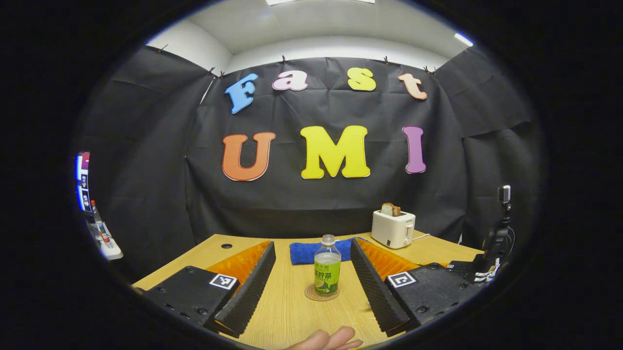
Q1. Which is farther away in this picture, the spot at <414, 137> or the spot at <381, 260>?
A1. spot at <414, 137>

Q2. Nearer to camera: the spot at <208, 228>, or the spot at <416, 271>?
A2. spot at <416, 271>

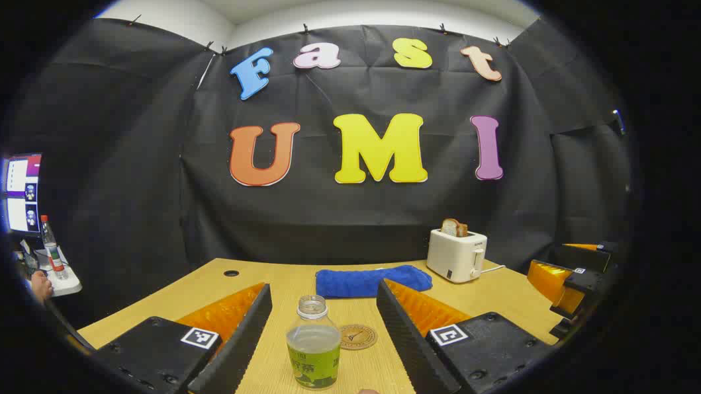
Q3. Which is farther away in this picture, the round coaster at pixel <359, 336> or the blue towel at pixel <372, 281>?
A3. blue towel

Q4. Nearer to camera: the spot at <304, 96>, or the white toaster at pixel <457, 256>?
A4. white toaster at pixel <457, 256>

